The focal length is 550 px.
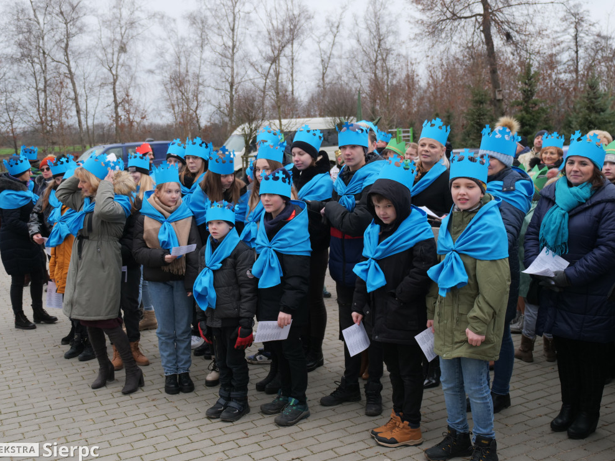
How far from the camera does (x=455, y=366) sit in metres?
3.58

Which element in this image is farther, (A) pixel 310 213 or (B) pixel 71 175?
(B) pixel 71 175

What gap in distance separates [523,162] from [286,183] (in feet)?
15.4

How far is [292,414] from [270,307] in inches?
33.4

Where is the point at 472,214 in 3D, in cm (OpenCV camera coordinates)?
(104, -10, 349)

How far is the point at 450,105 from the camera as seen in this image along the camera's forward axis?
3296 centimetres

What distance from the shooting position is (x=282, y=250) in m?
4.25

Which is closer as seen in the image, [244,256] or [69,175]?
[244,256]

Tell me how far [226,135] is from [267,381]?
2844cm

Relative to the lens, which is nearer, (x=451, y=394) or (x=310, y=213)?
(x=451, y=394)

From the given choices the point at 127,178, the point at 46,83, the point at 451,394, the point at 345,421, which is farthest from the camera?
the point at 46,83

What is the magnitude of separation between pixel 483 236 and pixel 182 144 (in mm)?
4488

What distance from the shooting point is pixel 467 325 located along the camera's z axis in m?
3.40

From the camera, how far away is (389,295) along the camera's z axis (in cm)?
382

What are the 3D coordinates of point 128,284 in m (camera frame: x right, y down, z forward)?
(-1.81, 0.55, 5.57)

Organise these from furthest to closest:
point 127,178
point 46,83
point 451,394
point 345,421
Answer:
point 46,83, point 127,178, point 345,421, point 451,394

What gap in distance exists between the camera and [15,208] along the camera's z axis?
272 inches

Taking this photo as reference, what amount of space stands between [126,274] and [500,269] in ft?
12.1

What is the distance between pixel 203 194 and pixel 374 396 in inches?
93.5

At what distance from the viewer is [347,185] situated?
180 inches

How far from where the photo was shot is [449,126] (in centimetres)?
515

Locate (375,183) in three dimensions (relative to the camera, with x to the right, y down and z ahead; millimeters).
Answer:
(469, -322, 3798)

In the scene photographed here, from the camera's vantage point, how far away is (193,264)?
4.95m
